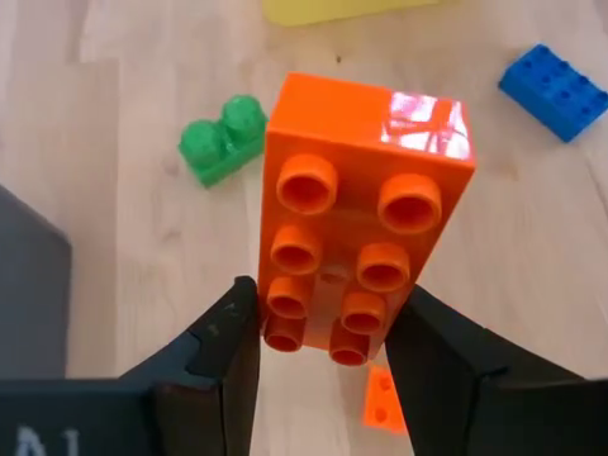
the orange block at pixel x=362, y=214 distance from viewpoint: 0.066 m
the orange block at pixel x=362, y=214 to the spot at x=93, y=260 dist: 0.261 m
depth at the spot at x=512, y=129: 0.293 m
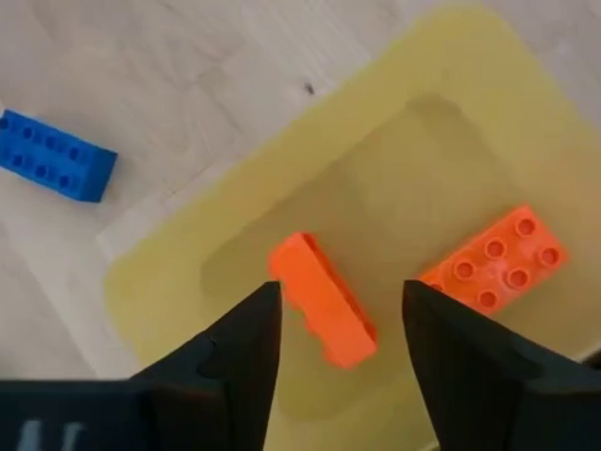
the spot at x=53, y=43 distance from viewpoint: 0.242 m
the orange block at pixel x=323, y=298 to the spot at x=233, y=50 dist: 0.144 m
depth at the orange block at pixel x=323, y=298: 0.182 m
